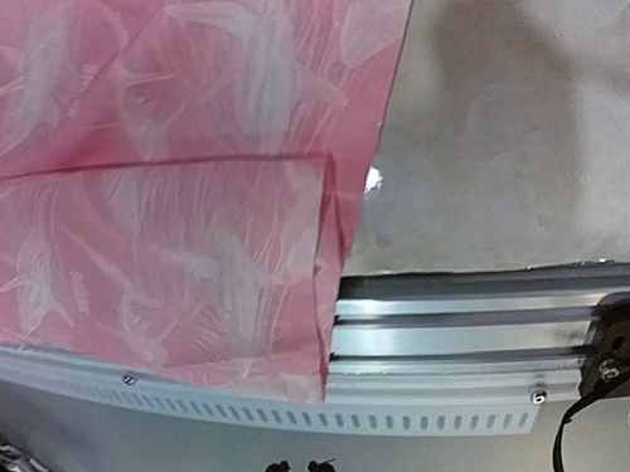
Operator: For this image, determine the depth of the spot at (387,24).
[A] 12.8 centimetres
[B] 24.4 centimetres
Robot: A
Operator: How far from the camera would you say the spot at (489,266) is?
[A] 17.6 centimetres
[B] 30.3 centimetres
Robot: A
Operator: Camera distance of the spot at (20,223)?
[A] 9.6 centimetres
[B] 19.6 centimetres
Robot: B
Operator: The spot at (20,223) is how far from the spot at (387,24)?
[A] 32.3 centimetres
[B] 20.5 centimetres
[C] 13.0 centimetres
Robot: B
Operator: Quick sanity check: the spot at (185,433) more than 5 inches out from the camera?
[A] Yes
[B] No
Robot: A
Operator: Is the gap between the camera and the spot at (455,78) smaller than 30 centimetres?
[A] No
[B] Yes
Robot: B
